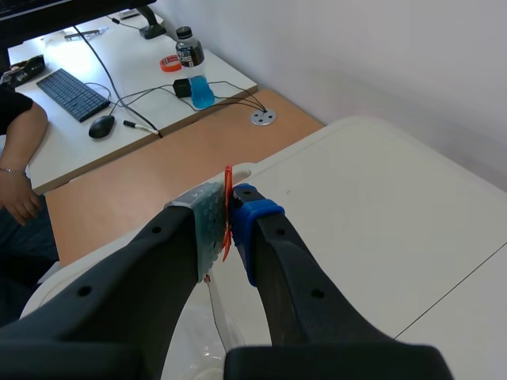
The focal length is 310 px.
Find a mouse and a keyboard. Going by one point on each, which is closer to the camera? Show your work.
Mouse: pixel (101, 127), depth ≈ 90.0 cm
Keyboard: pixel (75, 94), depth ≈ 106.2 cm
Compare the depths: 90.0 < 106.2
Closer to the camera: mouse
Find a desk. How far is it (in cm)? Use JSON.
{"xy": [80, 158], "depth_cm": 84.5}
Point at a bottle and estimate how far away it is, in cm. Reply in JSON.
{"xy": [194, 66], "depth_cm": 85.5}
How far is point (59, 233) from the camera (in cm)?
69.2
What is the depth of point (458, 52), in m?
0.468
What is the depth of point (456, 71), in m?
0.484
